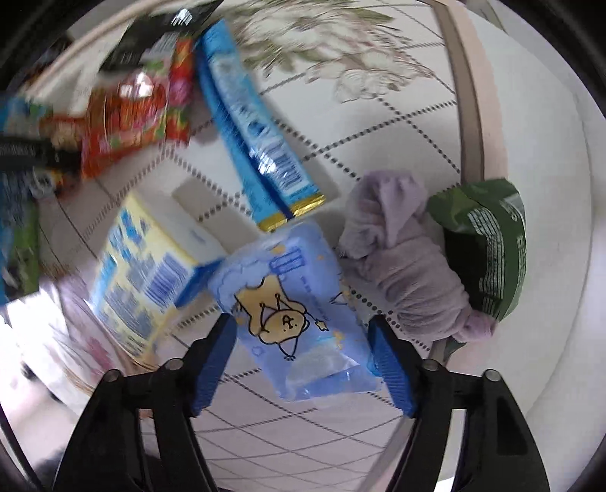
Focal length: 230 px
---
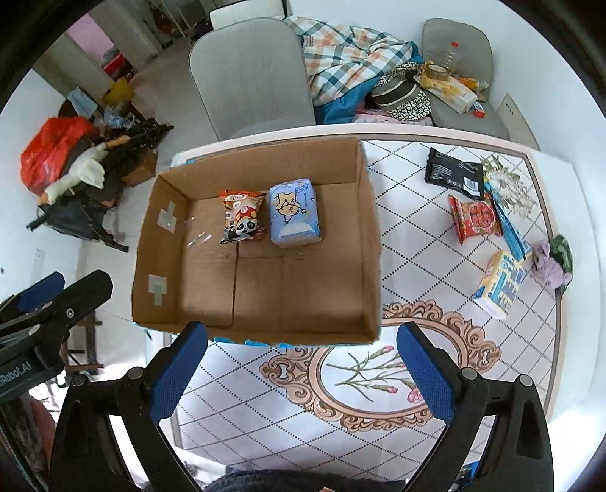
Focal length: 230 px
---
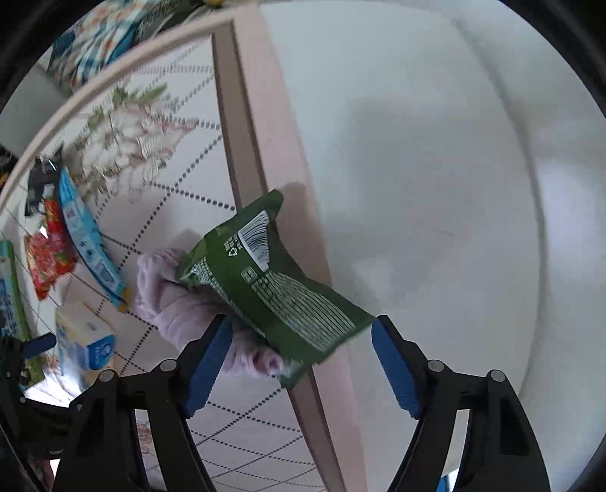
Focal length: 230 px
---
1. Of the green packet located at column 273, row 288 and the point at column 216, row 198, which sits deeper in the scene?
The point at column 216, row 198
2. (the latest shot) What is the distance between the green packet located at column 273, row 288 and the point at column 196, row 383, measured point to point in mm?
Approximately 65 millimetres
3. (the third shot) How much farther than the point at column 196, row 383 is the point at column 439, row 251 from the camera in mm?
Approximately 95 millimetres
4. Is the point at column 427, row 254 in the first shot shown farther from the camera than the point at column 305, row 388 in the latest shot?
Nope
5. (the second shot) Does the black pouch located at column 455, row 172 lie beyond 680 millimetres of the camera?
Nope
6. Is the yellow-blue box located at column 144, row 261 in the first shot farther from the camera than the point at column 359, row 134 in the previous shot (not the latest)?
Nope
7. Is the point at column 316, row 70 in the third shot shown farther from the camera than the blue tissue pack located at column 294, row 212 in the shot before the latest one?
Nope
